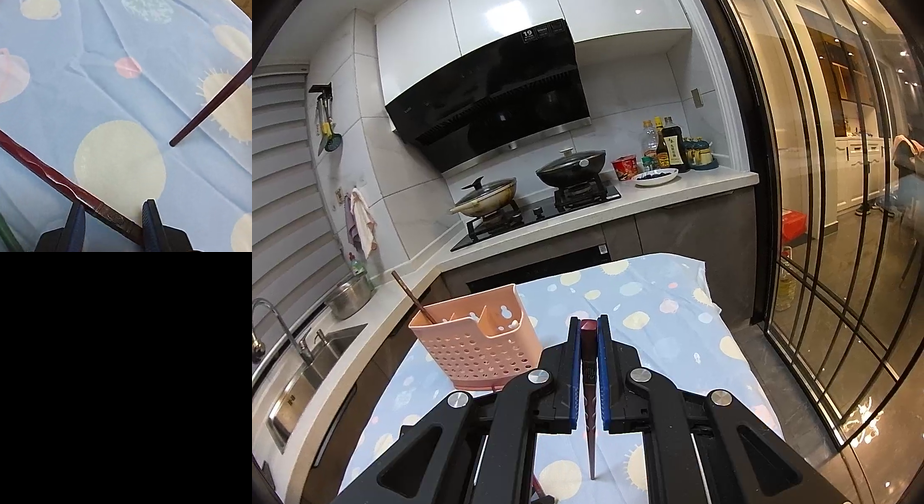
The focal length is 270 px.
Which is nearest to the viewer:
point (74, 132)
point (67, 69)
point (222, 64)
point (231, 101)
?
point (74, 132)

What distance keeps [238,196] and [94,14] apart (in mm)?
173

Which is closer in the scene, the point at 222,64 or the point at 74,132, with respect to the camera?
the point at 74,132

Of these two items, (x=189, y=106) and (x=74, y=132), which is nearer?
(x=74, y=132)

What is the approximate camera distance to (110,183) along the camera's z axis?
13.5cm

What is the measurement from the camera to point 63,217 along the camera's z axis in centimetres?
11.9

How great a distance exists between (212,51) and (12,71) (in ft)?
0.539

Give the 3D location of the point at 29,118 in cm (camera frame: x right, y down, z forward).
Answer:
(-5.4, -0.5, 14.2)

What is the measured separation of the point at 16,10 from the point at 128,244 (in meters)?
0.189

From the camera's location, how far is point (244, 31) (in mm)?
260

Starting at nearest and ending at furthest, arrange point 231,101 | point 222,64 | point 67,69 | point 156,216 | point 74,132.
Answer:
point 156,216 → point 74,132 → point 67,69 → point 231,101 → point 222,64

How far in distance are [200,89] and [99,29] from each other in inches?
3.48

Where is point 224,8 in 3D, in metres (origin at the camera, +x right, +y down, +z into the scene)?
(0.117, -0.140, 0.278)

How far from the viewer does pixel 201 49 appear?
8.48 inches

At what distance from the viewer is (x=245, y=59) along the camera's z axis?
0.230 m

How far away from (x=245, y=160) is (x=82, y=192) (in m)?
0.110

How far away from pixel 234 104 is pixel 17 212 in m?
0.166

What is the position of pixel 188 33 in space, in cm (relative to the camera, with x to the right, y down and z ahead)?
(5.7, -8.3, 22.4)

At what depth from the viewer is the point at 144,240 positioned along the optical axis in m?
0.116

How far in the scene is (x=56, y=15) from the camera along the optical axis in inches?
7.61

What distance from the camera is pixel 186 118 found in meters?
0.170

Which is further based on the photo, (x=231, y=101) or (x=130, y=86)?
(x=231, y=101)

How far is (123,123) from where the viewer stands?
0.156 metres
